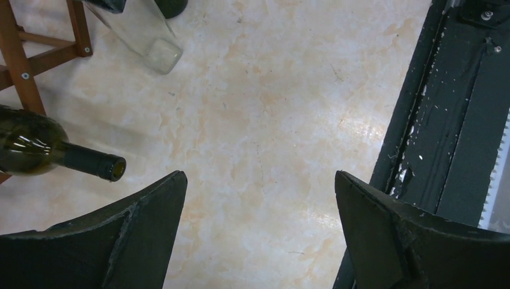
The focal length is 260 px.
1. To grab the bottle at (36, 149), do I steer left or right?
Left, as far as I can tell.
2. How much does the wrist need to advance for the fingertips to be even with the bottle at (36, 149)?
Around 97 millimetres forward.
